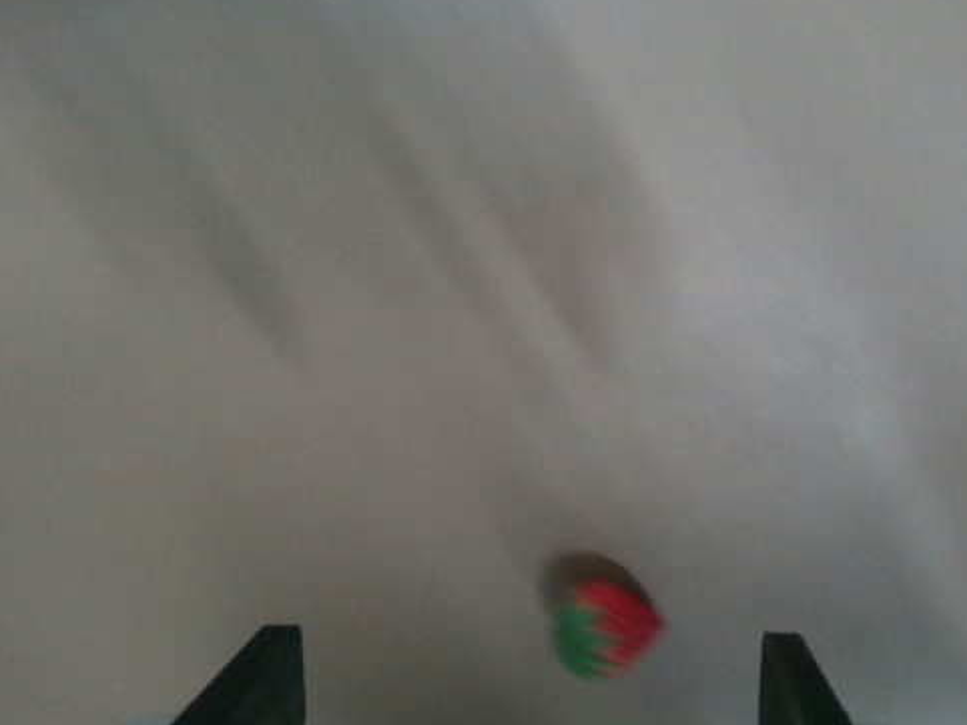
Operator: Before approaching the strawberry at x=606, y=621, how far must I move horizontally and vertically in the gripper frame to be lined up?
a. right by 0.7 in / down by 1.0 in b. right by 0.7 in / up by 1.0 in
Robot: a
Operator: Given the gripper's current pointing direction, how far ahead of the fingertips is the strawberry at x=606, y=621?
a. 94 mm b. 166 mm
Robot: a
